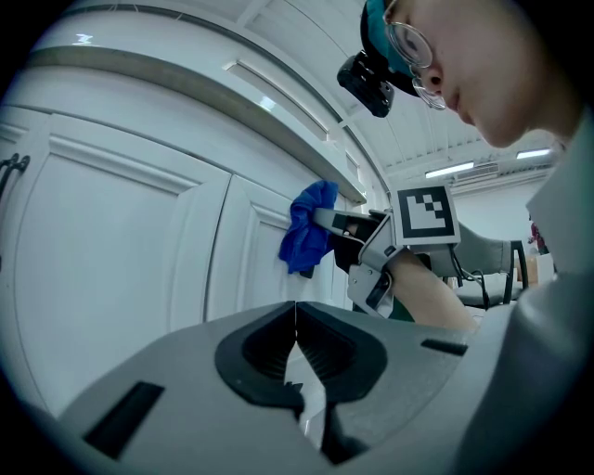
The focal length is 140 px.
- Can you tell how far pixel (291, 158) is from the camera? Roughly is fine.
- Roughly 24 cm
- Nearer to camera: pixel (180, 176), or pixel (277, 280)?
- Pixel (180, 176)
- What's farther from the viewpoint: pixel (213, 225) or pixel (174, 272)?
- Pixel (213, 225)
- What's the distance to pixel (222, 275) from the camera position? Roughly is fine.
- Roughly 14 cm
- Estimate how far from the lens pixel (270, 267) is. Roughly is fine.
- Roughly 19 cm
